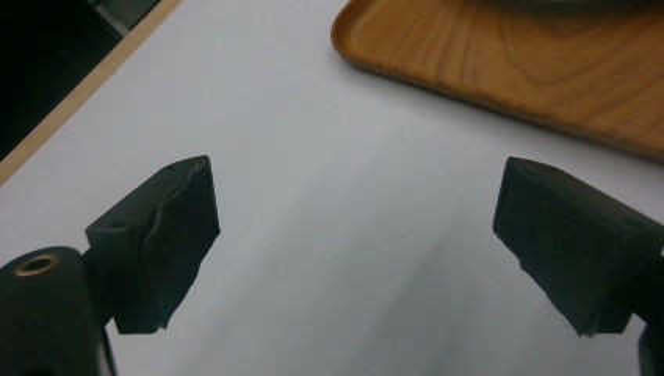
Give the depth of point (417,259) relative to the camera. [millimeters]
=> Estimated at 143 millimeters.
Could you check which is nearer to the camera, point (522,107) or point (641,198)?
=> Point (641,198) sits closer.
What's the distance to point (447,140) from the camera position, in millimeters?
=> Roughly 165 millimeters.
